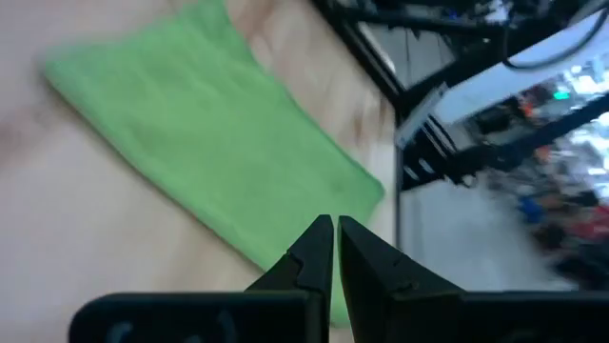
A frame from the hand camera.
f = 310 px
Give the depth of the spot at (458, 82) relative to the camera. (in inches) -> 22.5
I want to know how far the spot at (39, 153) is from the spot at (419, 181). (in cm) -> 72.1
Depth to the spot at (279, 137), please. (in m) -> 0.324
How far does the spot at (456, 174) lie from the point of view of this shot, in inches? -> 29.0
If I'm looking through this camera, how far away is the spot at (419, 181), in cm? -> 75.1
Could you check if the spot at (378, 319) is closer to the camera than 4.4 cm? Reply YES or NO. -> NO.
